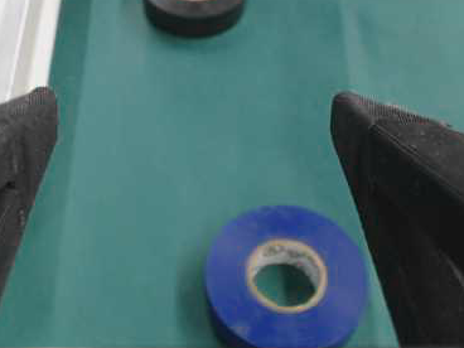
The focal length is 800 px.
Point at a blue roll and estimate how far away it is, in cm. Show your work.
Pixel: (265, 236)
Opposite edges: (204, 277), (366, 277)
Span in pixels = 366 - 204 = 162 px
Physical span ~ 7.5 cm
Depth = focal length * physical span / span in pixels = 800 * 7.5 / 162 = 37.0 cm
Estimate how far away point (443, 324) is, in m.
0.124
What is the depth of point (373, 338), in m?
0.371
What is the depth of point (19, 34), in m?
0.485
